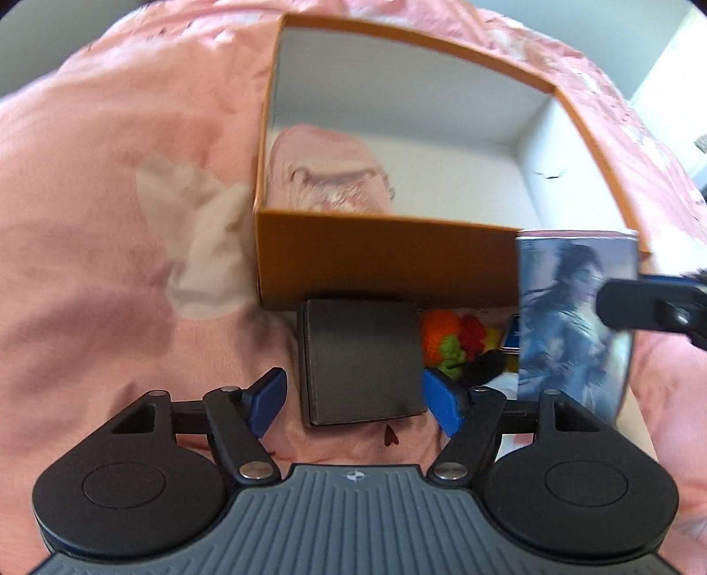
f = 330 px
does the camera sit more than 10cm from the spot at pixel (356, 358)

yes

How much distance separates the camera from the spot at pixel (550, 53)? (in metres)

Somewhere near 0.646m.

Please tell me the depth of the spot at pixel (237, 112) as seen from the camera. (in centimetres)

The camera is 21.8cm from the spot at pixel (237, 112).

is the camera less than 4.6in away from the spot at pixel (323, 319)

no

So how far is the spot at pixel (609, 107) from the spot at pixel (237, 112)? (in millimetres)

Roughly 922mm.

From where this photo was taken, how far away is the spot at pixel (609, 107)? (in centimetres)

Looks like 58.0cm.

